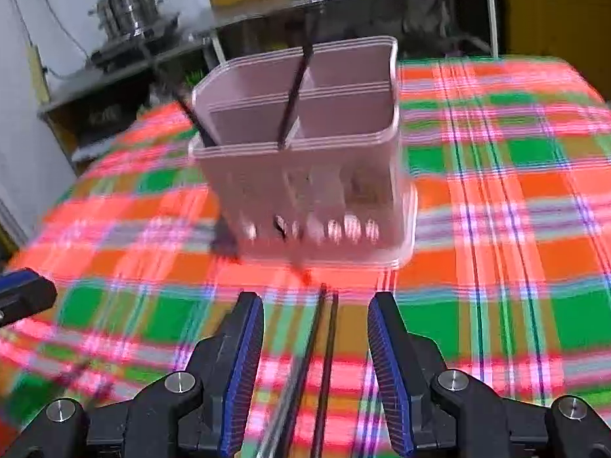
Edge to edge, how wide is the caddy? I need it in inches. Roughly is fine. Leave out the unit. Answer: 6
Can you tell how far the caddy is from the camera? I need it in inches. Roughly is fine. Leave out the unit. Answer: 10
Not the pixel distance, the real one: how far is the chopsticks near (323, 394) from the caddy near (309, 170)? I need it in inches. Roughly is fine. Leave out the unit. Answer: 6
i need the depth for the chopsticks
I need it in inches. Roughly is fine. Leave out the unit. Answer: 9
